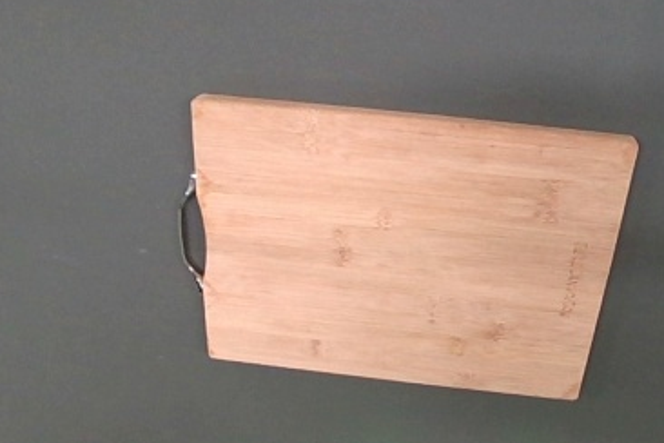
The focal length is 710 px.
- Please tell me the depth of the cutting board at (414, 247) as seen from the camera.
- I'd say 56.1 cm.
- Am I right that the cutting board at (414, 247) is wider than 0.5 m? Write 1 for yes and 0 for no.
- 0
